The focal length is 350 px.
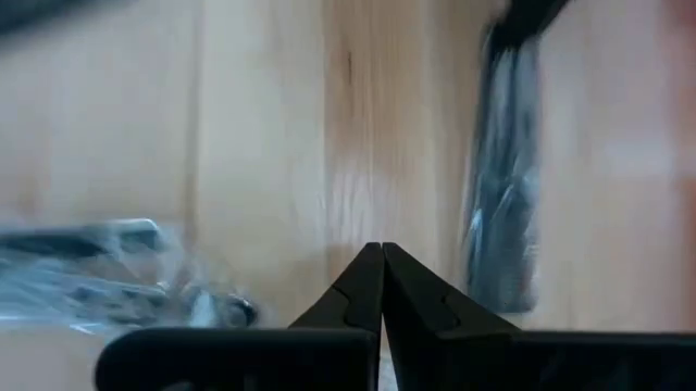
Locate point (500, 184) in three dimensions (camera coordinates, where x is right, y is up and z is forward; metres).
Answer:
(0.060, 0.005, 0.140)

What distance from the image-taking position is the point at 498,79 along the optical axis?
0.480 feet

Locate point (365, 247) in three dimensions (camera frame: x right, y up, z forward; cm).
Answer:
(0.5, -1.4, 10.0)

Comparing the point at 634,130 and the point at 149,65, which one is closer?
the point at 149,65

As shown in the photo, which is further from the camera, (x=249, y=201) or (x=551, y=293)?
(x=551, y=293)

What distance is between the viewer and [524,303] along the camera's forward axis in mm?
135

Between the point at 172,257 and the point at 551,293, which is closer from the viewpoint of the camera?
the point at 172,257

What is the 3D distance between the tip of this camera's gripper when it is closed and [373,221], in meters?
0.019

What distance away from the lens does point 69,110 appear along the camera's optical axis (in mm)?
106

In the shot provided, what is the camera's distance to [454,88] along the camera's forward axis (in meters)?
0.140

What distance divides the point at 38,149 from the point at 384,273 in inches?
4.18

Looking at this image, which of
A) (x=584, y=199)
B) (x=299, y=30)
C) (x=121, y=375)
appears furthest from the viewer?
(x=584, y=199)

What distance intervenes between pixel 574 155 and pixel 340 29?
0.111 m

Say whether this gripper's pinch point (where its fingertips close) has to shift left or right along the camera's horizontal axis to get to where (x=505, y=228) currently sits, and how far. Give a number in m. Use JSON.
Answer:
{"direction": "right", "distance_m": 0.051}

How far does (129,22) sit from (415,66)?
0.100m

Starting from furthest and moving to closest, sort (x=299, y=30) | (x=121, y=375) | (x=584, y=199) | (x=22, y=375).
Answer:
(x=584, y=199)
(x=299, y=30)
(x=22, y=375)
(x=121, y=375)

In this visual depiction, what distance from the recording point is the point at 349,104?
130 millimetres

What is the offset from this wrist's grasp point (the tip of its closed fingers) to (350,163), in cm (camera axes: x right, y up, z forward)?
(-1.0, 3.0, 1.8)

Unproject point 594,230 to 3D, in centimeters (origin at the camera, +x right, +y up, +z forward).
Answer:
(10.4, -1.5, 14.8)

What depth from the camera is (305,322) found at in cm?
6.0

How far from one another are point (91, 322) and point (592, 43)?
22.6 centimetres

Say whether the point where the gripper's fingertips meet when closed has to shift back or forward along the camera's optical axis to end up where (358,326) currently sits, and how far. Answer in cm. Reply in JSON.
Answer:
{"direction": "back", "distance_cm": 5.0}

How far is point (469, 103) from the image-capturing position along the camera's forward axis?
0.141m

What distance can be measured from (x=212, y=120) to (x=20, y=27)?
6.2 centimetres

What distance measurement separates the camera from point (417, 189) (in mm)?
130

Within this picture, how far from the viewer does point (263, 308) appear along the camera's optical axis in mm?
114

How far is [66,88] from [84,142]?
0.018m
